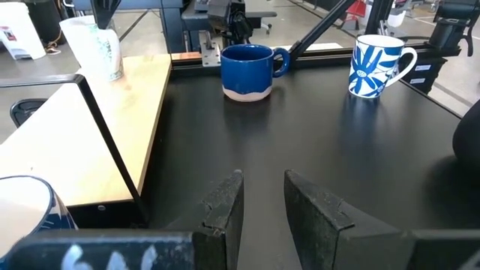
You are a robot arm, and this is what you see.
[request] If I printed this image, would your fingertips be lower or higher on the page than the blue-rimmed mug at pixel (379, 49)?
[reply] Lower.
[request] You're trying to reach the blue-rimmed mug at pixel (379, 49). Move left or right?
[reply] Right.
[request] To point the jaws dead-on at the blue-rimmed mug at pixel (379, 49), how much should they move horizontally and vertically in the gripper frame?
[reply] 231 millimeters right, 56 millimeters up.
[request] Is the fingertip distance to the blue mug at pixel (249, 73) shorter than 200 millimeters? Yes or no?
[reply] No.
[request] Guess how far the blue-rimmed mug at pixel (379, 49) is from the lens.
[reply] ~426 millimeters.
